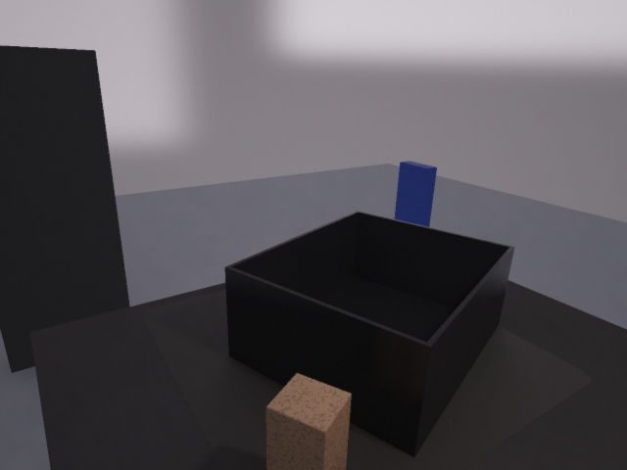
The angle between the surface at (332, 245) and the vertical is 0°.
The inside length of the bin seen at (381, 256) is 29.1 centimetres.
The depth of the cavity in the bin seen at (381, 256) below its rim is 12.0 centimetres.
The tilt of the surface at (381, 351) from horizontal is 90°.
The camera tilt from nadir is 70°.
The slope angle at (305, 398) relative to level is 0°.
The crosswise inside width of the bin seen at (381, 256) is 24.4 centimetres.
